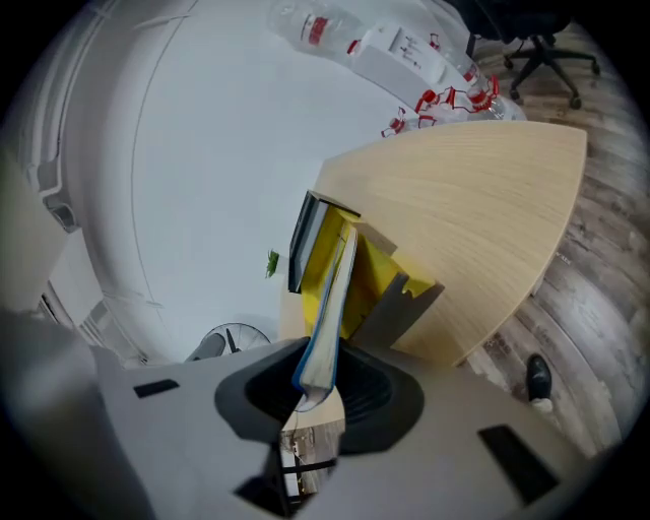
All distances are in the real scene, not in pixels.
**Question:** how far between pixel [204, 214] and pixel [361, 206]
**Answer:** approx. 106cm

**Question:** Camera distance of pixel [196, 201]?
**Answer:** approx. 79cm

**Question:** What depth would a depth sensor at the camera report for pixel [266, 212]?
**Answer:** approx. 92cm

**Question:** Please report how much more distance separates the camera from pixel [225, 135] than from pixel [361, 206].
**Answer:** approx. 36cm

